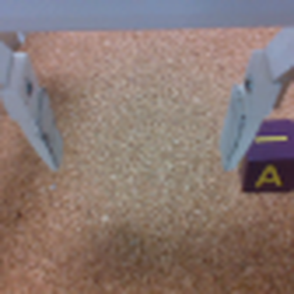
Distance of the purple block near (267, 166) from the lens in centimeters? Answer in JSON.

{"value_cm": 23.3}

